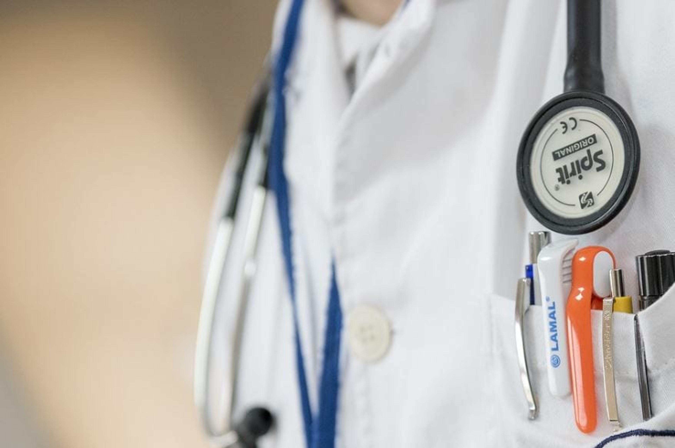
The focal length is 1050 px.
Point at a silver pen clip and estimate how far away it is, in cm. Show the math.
Position in the image: (522, 345)
Edge pixels: (520, 278), (530, 419)
Size in pixels = √((530 − 520)² + (419 − 278)²) = 141 px
Actual size ≈ 4.5 cm
Distance = focal length × actual size ÷ size in pixels = 1050 × 4.5 ÷ 141 = 33.5 cm
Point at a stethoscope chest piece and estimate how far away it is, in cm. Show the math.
Position in the image: (578, 162)
Edge pixels: (561, 232), (594, 92)
Size in pixels = √((594 − 561)² + (232 − 92)²) = 144 px
Actual size ≈ 4.5 cm
Distance = focal length × actual size ÷ size in pixels = 1050 × 4.5 ÷ 144 = 32.8 cm
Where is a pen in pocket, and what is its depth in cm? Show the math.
Position in the image: (608, 341)
Edge pixels: (615, 269), (615, 430)
Size in pixels = 430 − 269 = 161 px
Actual size ≈ 4.8 cm
Distance = focal length × actual size ÷ size in pixels = 1050 × 4.8 ÷ 161 = 31.3 cm
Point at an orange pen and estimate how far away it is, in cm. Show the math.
Position in the image: (580, 326)
Edge pixels: (579, 429), (591, 245)
Size in pixels = √((591 − 579)² + (429 − 245)²) = 184 px
Actual size ≈ 5.6 cm
Distance = focal length × actual size ÷ size in pixels = 1050 × 5.6 ÷ 184 = 32.0 cm
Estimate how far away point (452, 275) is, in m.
0.384
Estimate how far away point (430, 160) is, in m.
0.402
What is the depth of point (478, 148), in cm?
39.2
